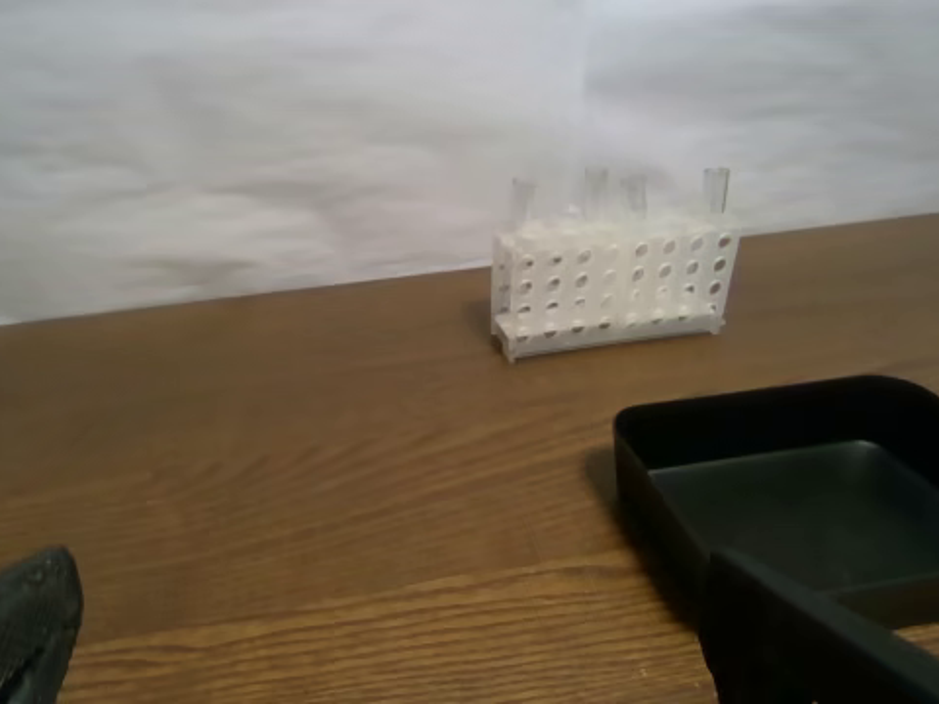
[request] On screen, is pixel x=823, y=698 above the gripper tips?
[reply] No.
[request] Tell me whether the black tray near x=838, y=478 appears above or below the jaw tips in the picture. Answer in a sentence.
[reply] In the picture, the black tray near x=838, y=478 is above the jaw tips.
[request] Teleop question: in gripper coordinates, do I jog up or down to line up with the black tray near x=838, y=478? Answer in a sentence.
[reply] You'd move down.
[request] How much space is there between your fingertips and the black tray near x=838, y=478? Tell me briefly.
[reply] About 36.9cm straight-line.
